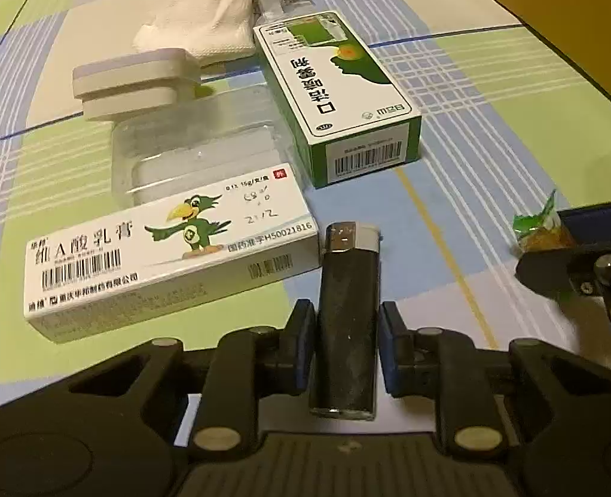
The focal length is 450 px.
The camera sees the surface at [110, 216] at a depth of 0.174 m.
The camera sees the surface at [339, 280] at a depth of 0.163 m.
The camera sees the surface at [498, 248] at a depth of 0.186 m.
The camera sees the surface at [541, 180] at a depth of 0.205 m.
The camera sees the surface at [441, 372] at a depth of 0.086 m.
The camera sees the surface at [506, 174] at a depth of 0.209 m.
